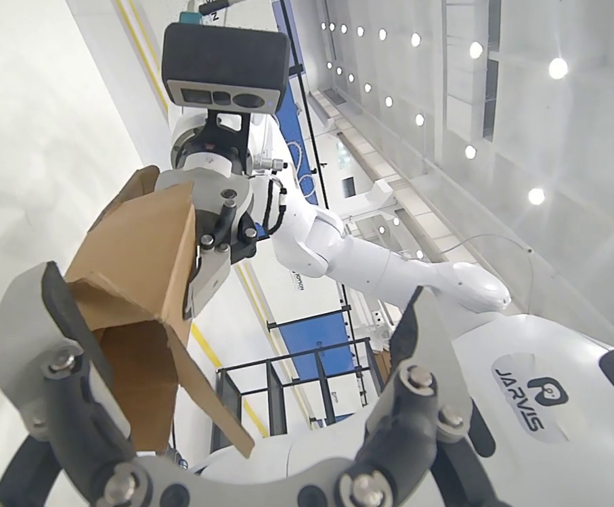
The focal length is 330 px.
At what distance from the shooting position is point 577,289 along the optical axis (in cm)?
399.0

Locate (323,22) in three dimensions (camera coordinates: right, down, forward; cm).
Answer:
(30.4, -429.4, 625.9)

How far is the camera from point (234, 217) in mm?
220

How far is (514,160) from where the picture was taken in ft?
14.164

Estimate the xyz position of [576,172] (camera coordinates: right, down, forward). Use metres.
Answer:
(2.710, -0.814, 3.660)

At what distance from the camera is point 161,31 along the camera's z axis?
2.426m

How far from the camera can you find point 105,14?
199.5 centimetres

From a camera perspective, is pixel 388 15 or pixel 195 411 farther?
pixel 388 15

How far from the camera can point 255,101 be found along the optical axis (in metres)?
0.184

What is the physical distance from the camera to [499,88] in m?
4.167

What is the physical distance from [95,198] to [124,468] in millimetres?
462

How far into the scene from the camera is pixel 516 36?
3.740 meters

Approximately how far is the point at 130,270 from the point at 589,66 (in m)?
4.339

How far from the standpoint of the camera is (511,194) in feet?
14.838

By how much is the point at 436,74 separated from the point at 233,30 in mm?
5698

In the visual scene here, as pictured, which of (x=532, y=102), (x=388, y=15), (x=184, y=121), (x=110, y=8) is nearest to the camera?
(x=184, y=121)

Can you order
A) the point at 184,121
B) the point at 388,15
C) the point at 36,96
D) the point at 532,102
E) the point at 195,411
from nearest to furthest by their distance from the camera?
the point at 184,121, the point at 36,96, the point at 195,411, the point at 532,102, the point at 388,15

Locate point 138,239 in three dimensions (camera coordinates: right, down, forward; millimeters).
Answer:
(-89, -8, 160)

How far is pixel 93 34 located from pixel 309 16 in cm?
552.2

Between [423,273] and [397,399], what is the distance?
526mm

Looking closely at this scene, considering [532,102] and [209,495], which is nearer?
[209,495]

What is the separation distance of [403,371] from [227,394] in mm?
2298

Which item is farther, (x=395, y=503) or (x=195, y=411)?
(x=195, y=411)
